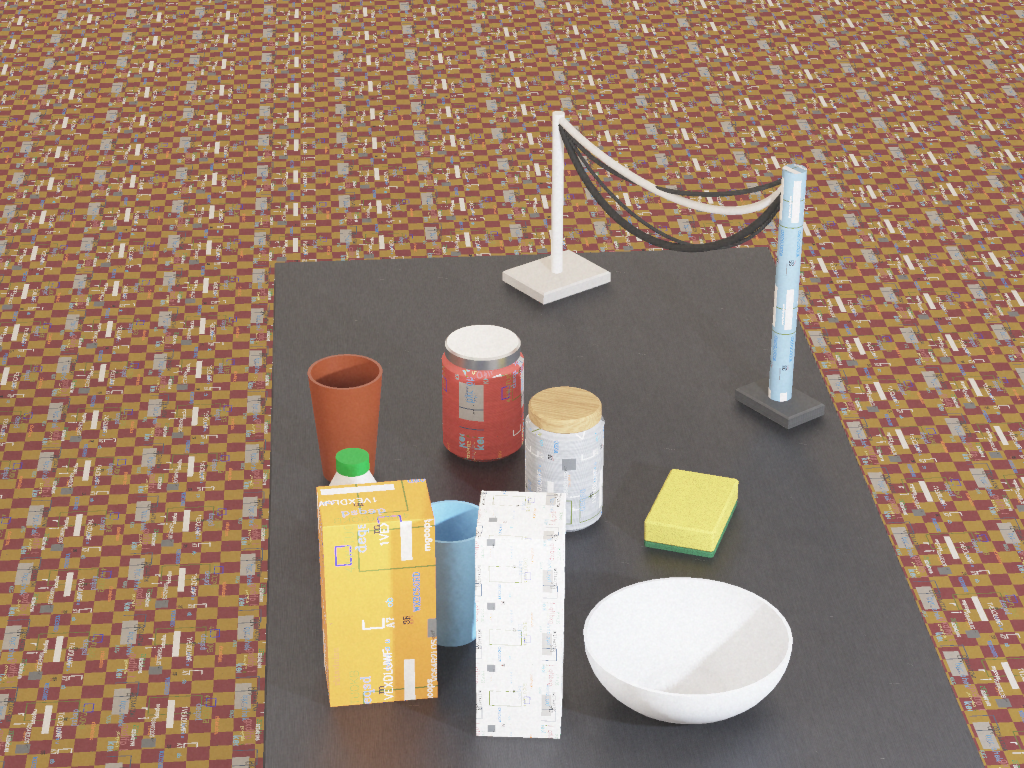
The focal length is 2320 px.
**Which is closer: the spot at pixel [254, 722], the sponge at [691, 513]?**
The sponge at [691, 513].

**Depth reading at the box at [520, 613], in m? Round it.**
1.9 metres.

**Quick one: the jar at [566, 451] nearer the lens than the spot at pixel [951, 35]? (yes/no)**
Yes.

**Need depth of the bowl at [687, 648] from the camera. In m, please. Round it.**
2.0 metres.

